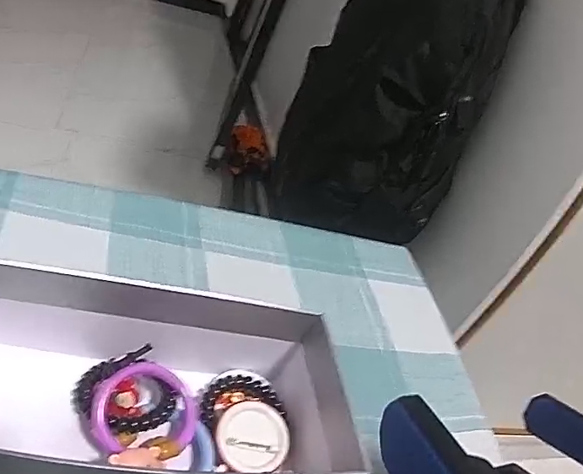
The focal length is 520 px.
camera depth of point 387,177 (centimeters): 61
point 455,82 depth from viewpoint (centimeters): 52
point 441,383 vs point 165,193 nearer camera: point 441,383
measured depth of point 153,241 (centimeters): 36
point 527,397 minus point 537,215 depth (centimeters): 25
